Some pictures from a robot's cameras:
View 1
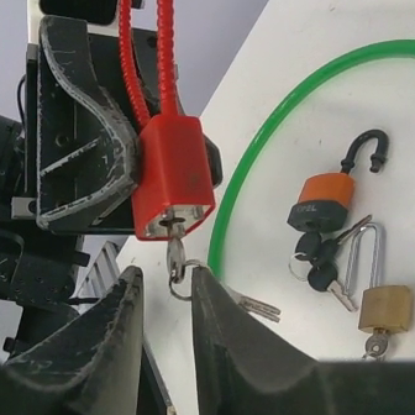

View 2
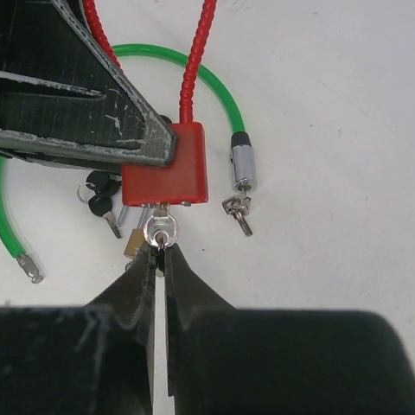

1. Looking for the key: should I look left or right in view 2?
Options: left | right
left
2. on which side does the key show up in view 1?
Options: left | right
right
